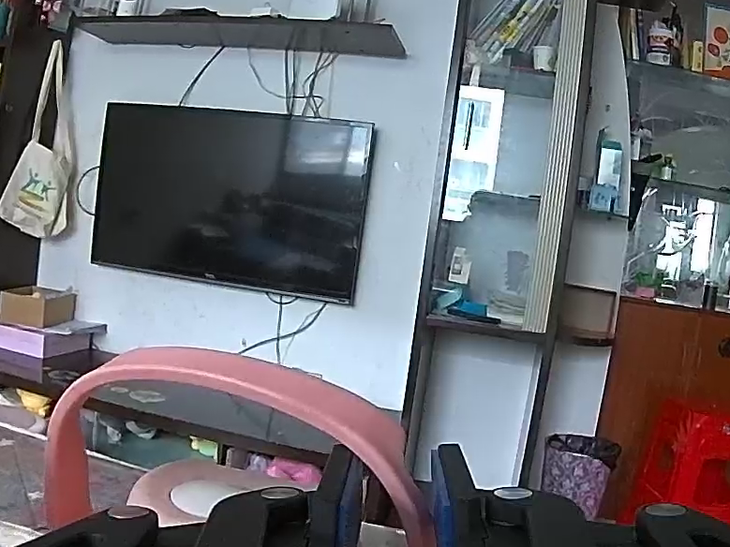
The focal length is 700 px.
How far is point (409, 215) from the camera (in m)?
2.454
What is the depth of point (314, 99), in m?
2.477
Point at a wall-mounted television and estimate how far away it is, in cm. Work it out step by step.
Position in the image: (222, 197)
Endpoints: (222, 283), (241, 110)
Size in the image = sqrt((241 - 222)^2 + (283 - 110)^2) = 174 px
True size: about 63.5 cm
Distance = focal length * true size / size in the image = 700 * 63.5 / 174 = 255.5 cm
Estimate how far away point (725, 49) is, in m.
2.471
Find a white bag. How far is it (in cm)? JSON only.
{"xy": [35, 201], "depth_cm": 247.5}
